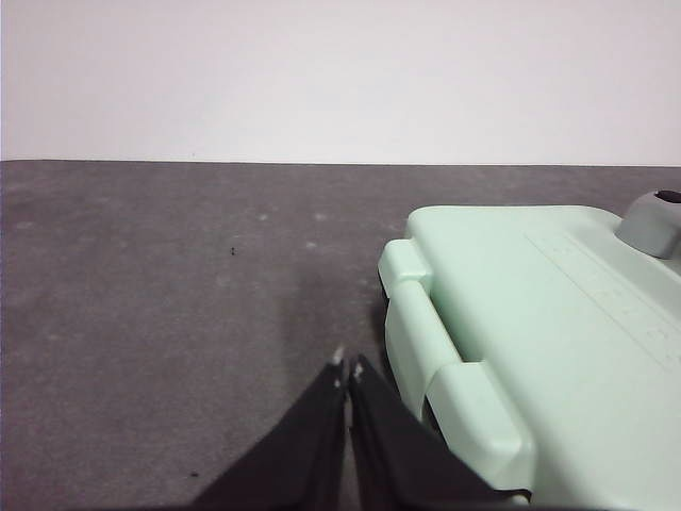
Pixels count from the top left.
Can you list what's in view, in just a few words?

Pale green object, grey knob-like part, dark gripper tips, brownish surface, white wall

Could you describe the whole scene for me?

A dark, brownish-grey surface stretches back to a plain pale wall. A smooth, pale green object with rounded edges sits on the right, with a grey piece near its far end. Dark, pointed gripper tips reach in from the bottom of the view.

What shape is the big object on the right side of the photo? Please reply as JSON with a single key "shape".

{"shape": "rectangular with rounded corners"}

Is the spot at (x=491, y=415) located more distant from the camera compared to the spot at (x=531, y=308)? Return a boolean.

false

Find the depth of the spot at (x=322, y=30). Measure in inches.

Along the camera's viewing axis, the spot at (x=322, y=30) is 25 in out.

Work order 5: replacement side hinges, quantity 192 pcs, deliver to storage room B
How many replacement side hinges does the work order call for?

The work order calls for 192 pcs.

Depth check: which is nearer the camera, the spot at (x=12, y=365) or the spot at (x=581, y=439)?

Of the spot at (x=12, y=365) and the spot at (x=581, y=439), the shallower in depth is the spot at (x=581, y=439).

Are the camera and the spot at (x=642, y=186) less than 35 in apart? Return a boolean.

true

